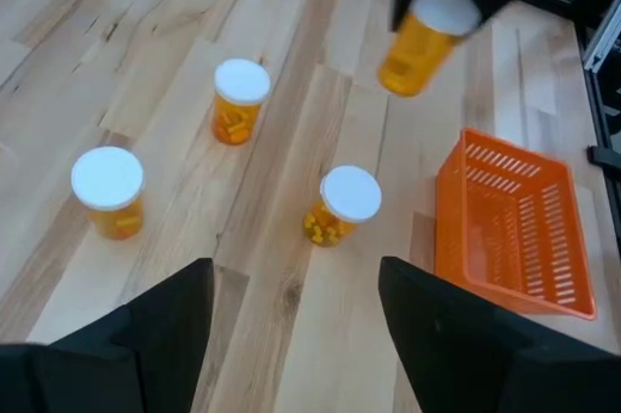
**Question:** Is the orange basket at (510, 252) lost if only the right half of the frame is kept?
**Answer:** No

**Question:** Starting at the white cap at (108, 170) and applying the offset to the pill bottle at (346, 208) twice, on which side of the pill bottle at (346, 208) do you land, right or left?
**Answer:** Right

**Question:** If you sort the pill bottle at (346, 208) and the white cap at (108, 170) by x ascending, which is at index 0, the white cap at (108, 170) or the pill bottle at (346, 208)?
**Answer:** The white cap

